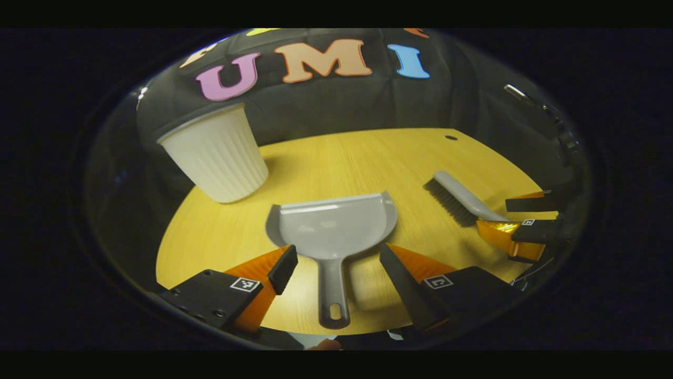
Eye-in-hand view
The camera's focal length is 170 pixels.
Question: Give me the depth of pixel (x=413, y=257). I need it in centimetres. Just the number.
Answer: 10.3

Question: In this picture, how far from the camera is pixel (x=247, y=296) in centimetres? Just the number.
Answer: 5.6

Question: With pixel (x=245, y=291) as zero, what's the depth of pixel (x=244, y=269) in centimetres? Just the number.
Answer: 2.8

Question: I want to know how far pixel (x=427, y=272) is from the camera. I need it in centimetres. Just the number.
Answer: 8.1

Question: Where along the depth axis is pixel (x=421, y=260), counting from the camera in centimetres? Just the number.
Answer: 9.7

Question: Give me the range from the camera to pixel (x=416, y=260). I need it in centimetres. Just the number.
Answer: 9.8

Question: Between pixel (x=416, y=260) and pixel (x=427, y=272), how far is it in centimetres? Just the number.
Answer: 1.7

